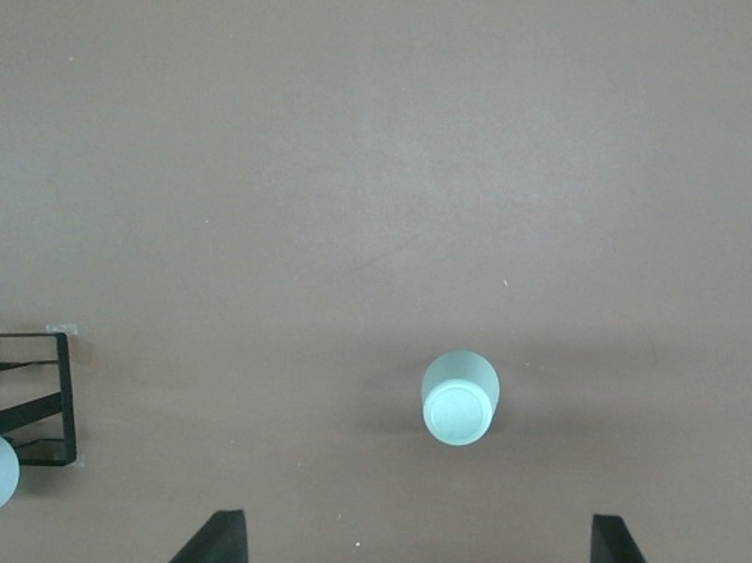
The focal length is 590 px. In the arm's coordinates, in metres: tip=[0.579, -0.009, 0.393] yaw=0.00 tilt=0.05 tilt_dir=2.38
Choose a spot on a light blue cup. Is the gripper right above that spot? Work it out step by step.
Light blue cup: pixel (462, 382)
Spot straight below the gripper: (462, 343)
Error right in the image ≈ 0.001 m
Error up in the image ≈ -0.022 m
Image right, in the arm's axes = (cos(yaw), sin(yaw)) = (cos(0.00), sin(0.00)) = (1.000, 0.000)
Image up, in the arm's axes = (-sin(yaw), cos(yaw)) = (0.000, 1.000)
Move = error right × image right + error up × image up = 0.001 × (1.000, 0.000) + (-0.022) × (0.000, 1.000) = (0.001, -0.022) m
Target = tip + move = (0.579, -0.009) + (0.001, -0.022) = (0.580, -0.031) m
Length of the move = √(0.001² + (-0.022)²) = 0.022 m
Lined up (within 0.02 m)? 0.022 ≥ 0.02, so no
